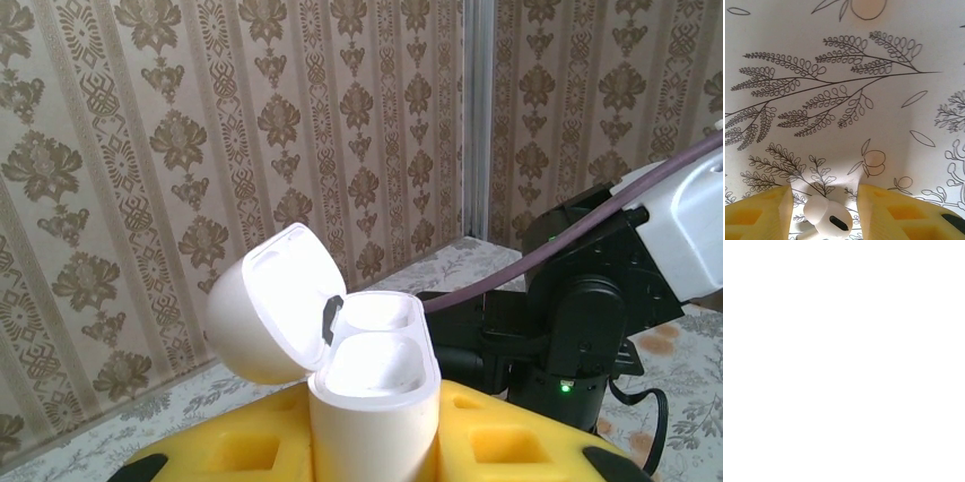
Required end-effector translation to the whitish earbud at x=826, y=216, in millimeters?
Right by 0 mm; down by 1 mm; back by 12 mm.
